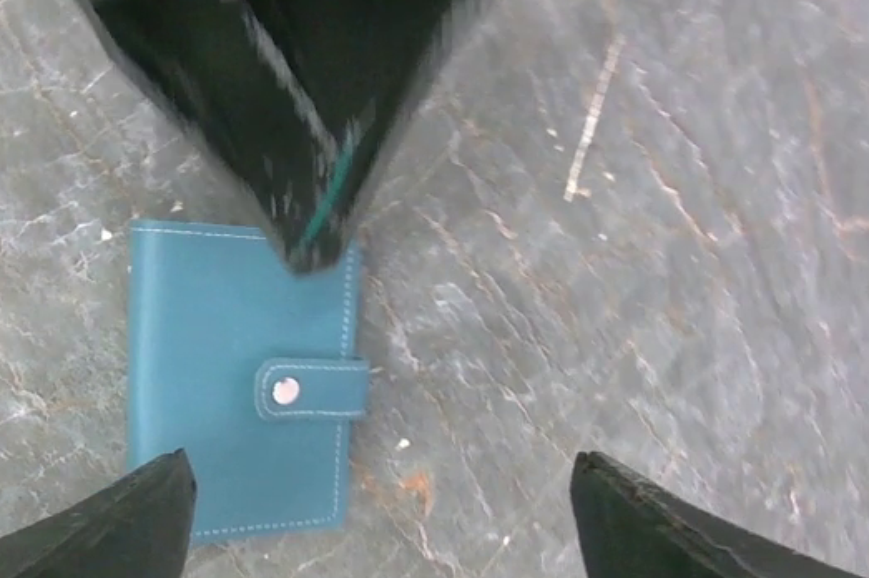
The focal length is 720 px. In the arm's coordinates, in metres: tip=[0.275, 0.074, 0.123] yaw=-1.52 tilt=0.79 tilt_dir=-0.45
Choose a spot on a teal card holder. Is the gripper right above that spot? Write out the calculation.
Teal card holder: pixel (248, 374)
Spot straight below the gripper: (255, 381)
Offset right in the image ≈ -0.001 m
Offset up in the image ≈ 0.002 m
Image right, in the arm's axes = (cos(yaw), sin(yaw)) = (cos(-1.52), sin(-1.52)) = (0.051, -0.999)
Image up, in the arm's axes = (-sin(yaw), cos(yaw)) = (0.999, 0.051)
Move = offset right * image right + offset up * image up = -0.001 * (0.051, -0.999) + 0.002 * (0.999, 0.051) = (0.002, 0.001) m
New position = tip + move = (0.275, 0.074) + (0.002, 0.001) = (0.277, 0.075) m
Length of the move = sqrt(0.002^2 + 0.001^2) = 0.002 m
Lined up (within 0.02 m)? 0.002 < 0.02, so yes
